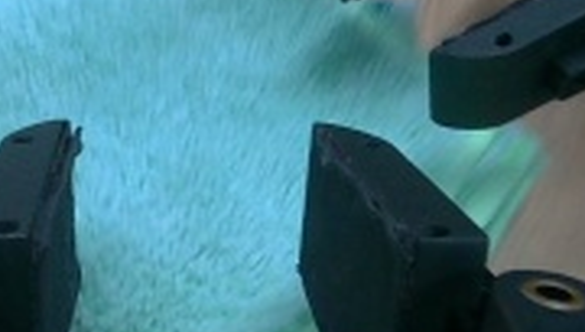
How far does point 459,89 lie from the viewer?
141 mm

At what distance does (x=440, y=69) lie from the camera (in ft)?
0.46

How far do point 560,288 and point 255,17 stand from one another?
0.13 meters

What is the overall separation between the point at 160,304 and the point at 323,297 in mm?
40

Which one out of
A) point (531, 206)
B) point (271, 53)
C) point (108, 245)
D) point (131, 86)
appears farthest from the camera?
point (531, 206)

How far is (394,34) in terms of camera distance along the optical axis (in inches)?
8.13

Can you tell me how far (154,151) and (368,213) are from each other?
0.08 meters

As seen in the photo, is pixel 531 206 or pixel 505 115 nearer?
pixel 505 115

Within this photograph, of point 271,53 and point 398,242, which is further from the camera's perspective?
point 271,53

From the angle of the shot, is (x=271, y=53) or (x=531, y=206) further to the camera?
(x=531, y=206)

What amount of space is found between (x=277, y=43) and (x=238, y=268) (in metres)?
0.07

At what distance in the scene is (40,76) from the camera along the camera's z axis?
0.493 ft

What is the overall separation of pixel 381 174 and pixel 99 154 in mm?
78

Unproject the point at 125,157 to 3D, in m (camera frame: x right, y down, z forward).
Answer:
(-0.037, -0.002, 0.151)

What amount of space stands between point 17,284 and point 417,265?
4.1cm

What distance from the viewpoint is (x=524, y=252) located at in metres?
0.20

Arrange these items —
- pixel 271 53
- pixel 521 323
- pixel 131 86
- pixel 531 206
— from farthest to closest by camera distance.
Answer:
pixel 531 206 > pixel 271 53 > pixel 131 86 > pixel 521 323

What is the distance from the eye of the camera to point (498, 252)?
0.636ft

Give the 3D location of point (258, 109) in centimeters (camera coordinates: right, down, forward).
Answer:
(-0.9, -1.4, 17.6)

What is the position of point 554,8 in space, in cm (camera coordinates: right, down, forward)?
(4.5, -2.8, 13.8)

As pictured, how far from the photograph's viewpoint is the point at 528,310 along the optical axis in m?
0.07

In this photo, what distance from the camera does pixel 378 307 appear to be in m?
0.08

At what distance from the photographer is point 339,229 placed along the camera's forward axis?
9.2cm
